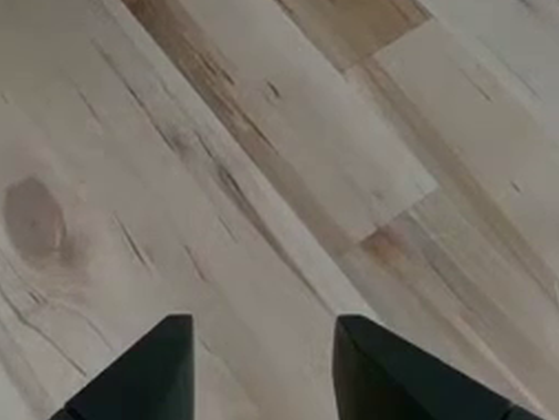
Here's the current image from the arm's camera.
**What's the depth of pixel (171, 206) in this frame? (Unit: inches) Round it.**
Approx. 8 in.

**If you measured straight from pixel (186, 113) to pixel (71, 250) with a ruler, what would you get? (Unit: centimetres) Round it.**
Approx. 6 cm.

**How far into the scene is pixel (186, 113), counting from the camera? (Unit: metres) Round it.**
Approx. 0.23 m.

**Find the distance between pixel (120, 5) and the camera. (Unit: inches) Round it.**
Approx. 9 in.

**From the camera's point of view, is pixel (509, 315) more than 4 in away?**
Yes.

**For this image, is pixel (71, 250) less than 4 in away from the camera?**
No.

